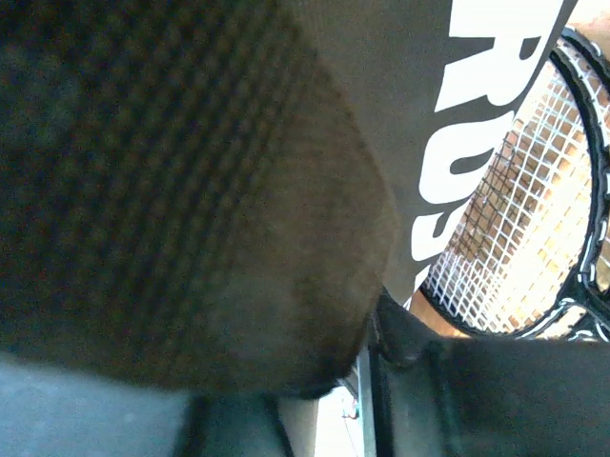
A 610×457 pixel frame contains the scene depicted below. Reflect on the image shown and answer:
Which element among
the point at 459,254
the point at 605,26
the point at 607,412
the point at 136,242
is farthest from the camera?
the point at 459,254

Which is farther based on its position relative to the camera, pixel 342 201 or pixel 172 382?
pixel 342 201

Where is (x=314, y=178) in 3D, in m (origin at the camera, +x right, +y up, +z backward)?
(0.002, 0.008, -0.065)

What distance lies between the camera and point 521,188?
21.8cm

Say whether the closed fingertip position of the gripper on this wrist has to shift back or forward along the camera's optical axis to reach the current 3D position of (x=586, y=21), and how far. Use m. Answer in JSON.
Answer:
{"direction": "forward", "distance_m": 0.030}

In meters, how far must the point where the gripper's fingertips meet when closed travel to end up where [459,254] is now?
0.170

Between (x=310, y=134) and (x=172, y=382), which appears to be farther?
(x=310, y=134)

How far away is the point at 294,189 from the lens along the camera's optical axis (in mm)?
64

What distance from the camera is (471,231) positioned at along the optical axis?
269mm

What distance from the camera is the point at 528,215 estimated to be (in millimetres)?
218

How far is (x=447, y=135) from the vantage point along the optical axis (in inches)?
4.30

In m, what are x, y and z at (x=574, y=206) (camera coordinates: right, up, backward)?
(0.132, 0.011, -0.189)

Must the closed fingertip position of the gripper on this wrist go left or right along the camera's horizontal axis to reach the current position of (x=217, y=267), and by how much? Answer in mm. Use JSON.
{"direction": "left", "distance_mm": 19}

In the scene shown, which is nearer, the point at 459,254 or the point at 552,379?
the point at 552,379

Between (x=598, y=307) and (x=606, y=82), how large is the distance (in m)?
0.099

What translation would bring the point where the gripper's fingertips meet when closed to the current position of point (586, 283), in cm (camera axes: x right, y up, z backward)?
(12.0, -0.8, -2.4)

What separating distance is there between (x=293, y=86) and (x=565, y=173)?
0.186m

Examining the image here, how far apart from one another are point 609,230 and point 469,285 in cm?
11.5

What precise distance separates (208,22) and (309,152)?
0.89 inches

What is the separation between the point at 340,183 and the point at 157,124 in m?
0.030

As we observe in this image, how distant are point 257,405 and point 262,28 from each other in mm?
50

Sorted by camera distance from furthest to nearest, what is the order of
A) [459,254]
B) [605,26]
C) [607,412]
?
[459,254]
[605,26]
[607,412]

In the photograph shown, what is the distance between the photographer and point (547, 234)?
0.679ft

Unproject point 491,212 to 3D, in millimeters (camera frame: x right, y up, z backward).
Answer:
(117, 10, -248)

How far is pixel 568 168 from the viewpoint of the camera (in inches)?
7.46

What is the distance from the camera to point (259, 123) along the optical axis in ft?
0.193

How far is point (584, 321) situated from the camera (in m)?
0.183
